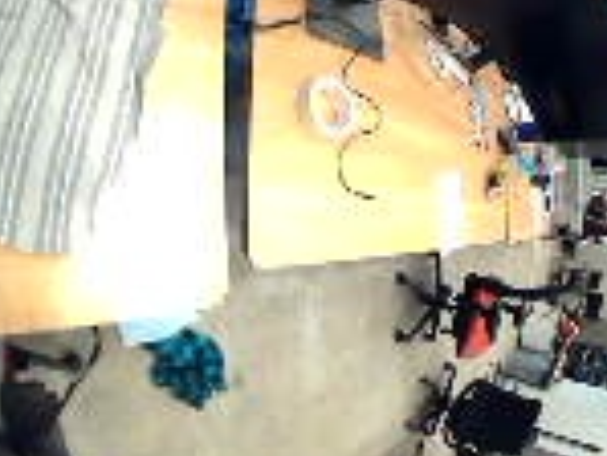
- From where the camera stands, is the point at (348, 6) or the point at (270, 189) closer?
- The point at (270, 189).
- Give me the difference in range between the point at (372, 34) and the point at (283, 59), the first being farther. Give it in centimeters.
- 10.7 cm.
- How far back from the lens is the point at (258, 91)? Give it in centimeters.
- 47.6 cm.
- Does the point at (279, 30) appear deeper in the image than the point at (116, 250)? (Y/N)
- Y.
